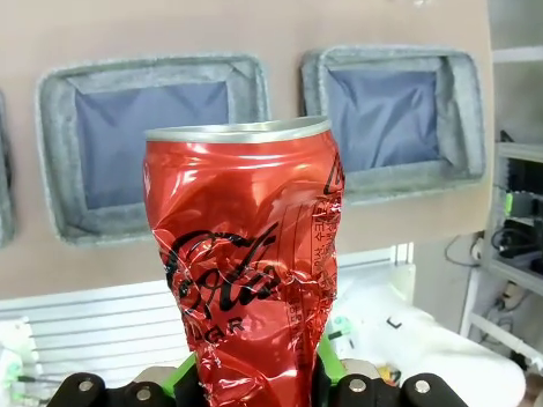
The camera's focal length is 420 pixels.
- closer: the dented red can at x=244, y=293 or the point at x=339, y=309: The dented red can at x=244, y=293
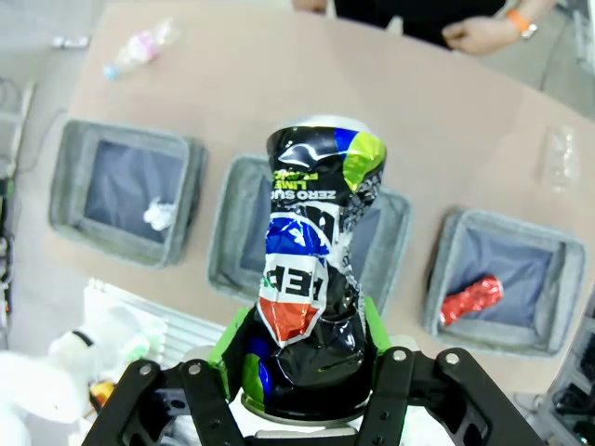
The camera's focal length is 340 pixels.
- closer: the dented dark blue can at x=316, y=269 or the point at x=75, y=24: The dented dark blue can at x=316, y=269
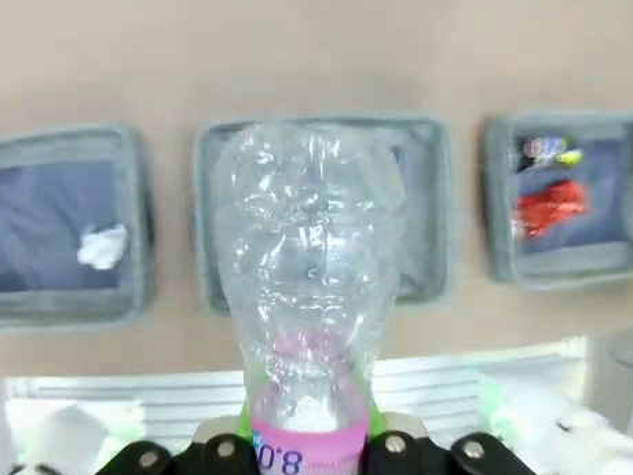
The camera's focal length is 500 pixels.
- closer: the point at x=559, y=53 or the bottle at x=311, y=265: The bottle at x=311, y=265
